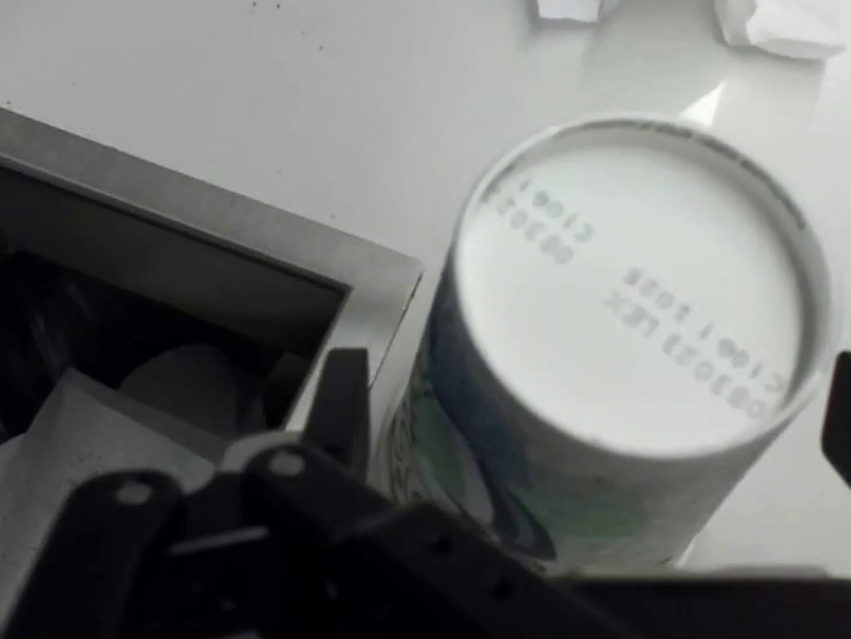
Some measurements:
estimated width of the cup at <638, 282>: 5.7 cm.
